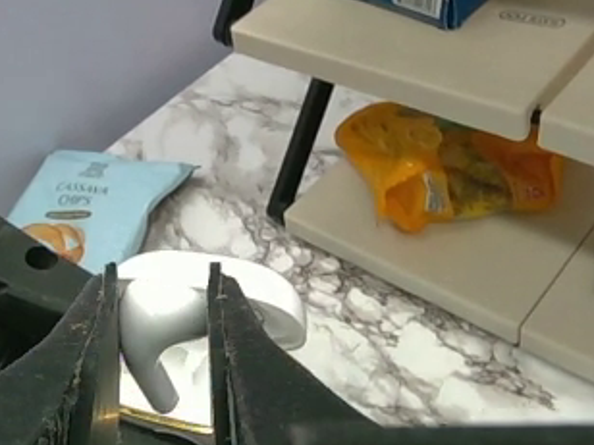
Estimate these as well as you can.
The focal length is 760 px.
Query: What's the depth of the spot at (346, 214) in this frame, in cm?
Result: approximately 69.2 cm
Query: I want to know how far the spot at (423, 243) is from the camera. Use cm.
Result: approximately 65.6 cm
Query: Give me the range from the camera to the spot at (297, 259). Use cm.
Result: approximately 70.4 cm
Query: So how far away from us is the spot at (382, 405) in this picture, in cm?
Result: approximately 8.7 cm
